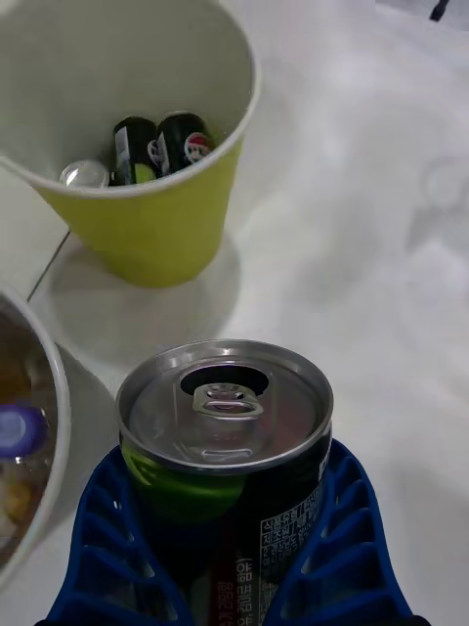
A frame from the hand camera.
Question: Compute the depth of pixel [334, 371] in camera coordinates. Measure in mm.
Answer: 435 mm.

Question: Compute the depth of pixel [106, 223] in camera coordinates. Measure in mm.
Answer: 294 mm.

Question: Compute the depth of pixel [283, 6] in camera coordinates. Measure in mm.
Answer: 596 mm.

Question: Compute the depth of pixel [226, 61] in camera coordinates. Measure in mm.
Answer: 315 mm.

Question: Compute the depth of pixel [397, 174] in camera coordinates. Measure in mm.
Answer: 515 mm.

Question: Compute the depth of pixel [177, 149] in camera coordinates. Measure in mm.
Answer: 377 mm.

